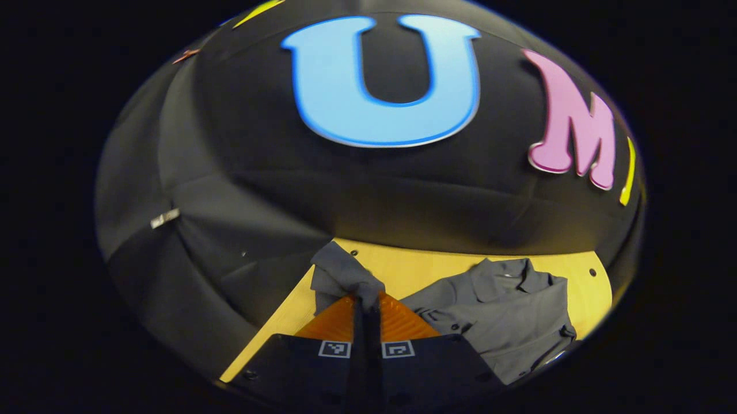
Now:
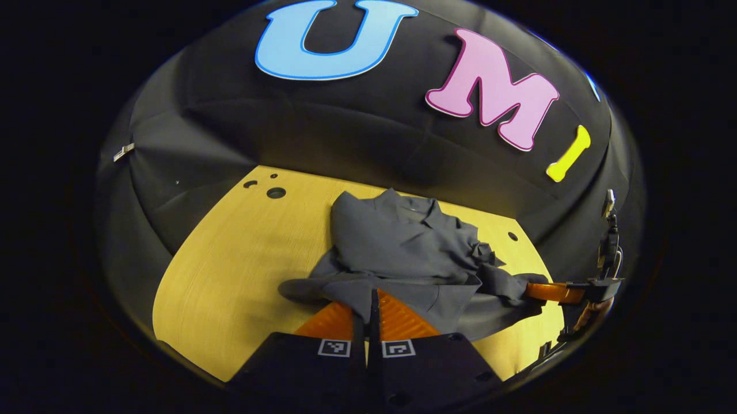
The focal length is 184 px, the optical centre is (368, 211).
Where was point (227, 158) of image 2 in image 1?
[297, 231]
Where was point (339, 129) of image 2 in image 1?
[432, 204]
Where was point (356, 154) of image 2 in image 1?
[452, 228]
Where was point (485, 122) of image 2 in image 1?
[581, 171]
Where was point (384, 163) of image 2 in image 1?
[482, 233]
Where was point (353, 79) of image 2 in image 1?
[445, 141]
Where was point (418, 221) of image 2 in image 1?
[513, 288]
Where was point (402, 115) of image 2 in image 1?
[504, 182]
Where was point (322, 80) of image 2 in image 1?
[403, 145]
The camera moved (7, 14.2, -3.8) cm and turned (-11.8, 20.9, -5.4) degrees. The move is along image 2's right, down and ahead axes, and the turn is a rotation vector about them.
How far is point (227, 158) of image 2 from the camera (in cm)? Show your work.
In image 1: (297, 231)
Lens distortion: too large to triangulate
Depth by eye ≈ 45.8 cm
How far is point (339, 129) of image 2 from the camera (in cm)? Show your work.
In image 1: (432, 204)
Lens distortion: too large to triangulate
Depth by eye ≈ 40.0 cm
